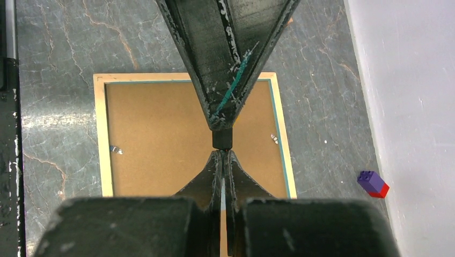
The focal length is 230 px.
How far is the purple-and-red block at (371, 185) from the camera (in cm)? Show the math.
Real size ≈ 4.4 cm
Opposite edges: (366, 190), (380, 177)
Size in the image = √((380 - 366)² + (190 - 177)²) = 19 px
Distance = focal length × real size / size in the image = 230 × 4.4 / 19 = 53.3 cm
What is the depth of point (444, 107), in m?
0.461
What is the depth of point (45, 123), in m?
0.346
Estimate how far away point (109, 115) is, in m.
0.369
